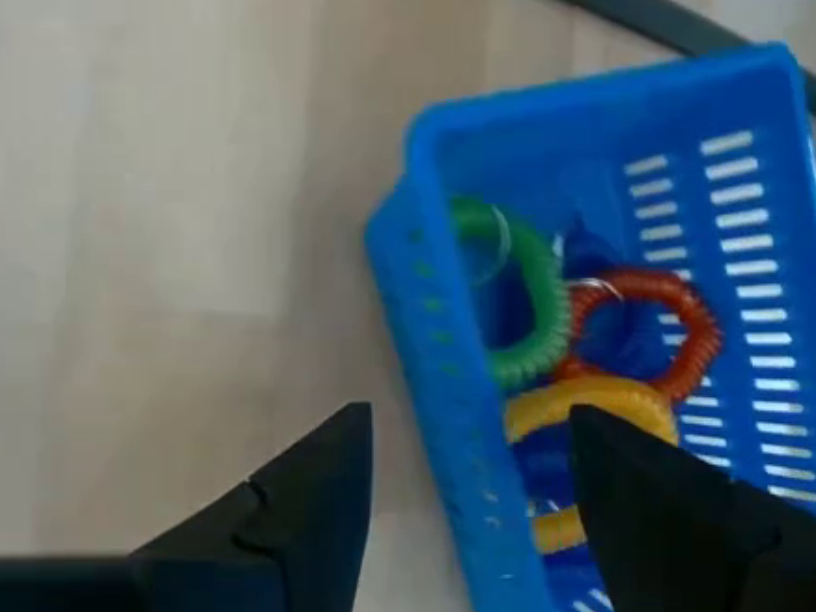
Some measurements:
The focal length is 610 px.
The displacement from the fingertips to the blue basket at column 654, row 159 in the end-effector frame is 5.8 centimeters right, 4.0 centimeters up and 8.9 centimeters forward.
